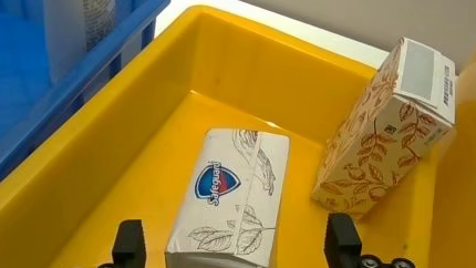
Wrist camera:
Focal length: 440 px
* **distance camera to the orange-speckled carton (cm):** 22.9
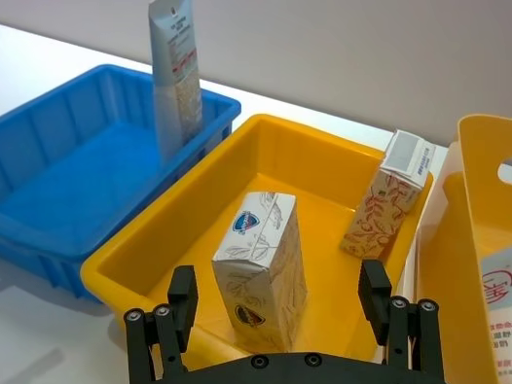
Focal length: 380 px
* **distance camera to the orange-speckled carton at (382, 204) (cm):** 29.6
